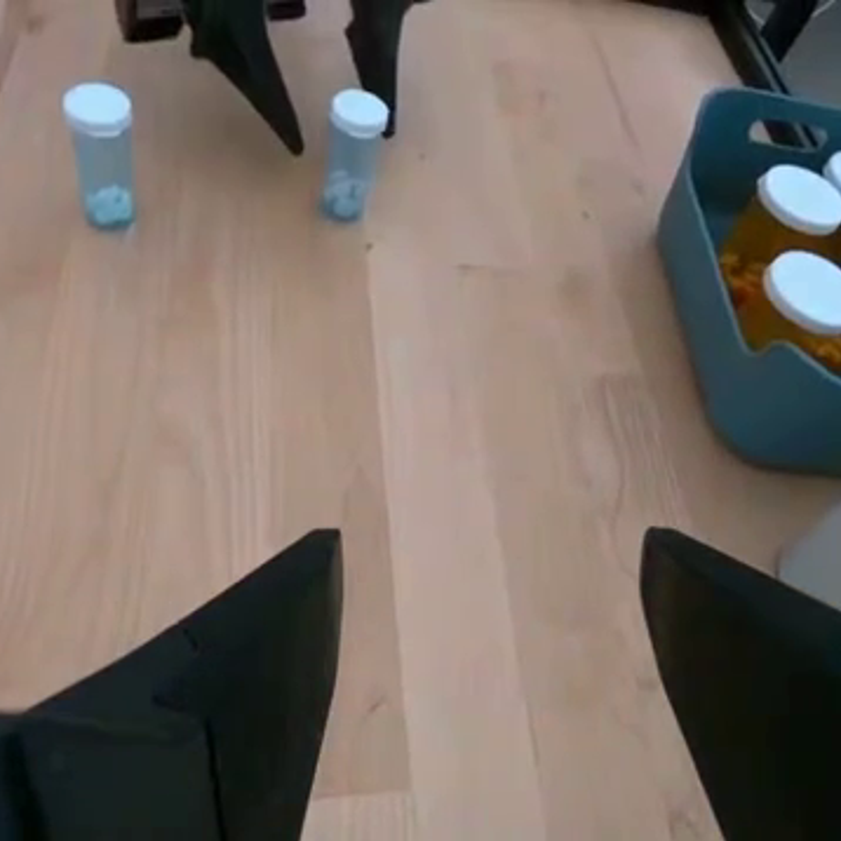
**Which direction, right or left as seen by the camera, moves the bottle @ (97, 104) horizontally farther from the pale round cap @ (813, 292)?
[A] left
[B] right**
A

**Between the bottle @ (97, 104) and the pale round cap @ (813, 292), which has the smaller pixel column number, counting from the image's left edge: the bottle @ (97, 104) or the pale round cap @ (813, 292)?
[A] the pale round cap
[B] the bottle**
B

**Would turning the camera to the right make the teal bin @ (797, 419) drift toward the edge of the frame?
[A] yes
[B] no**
B

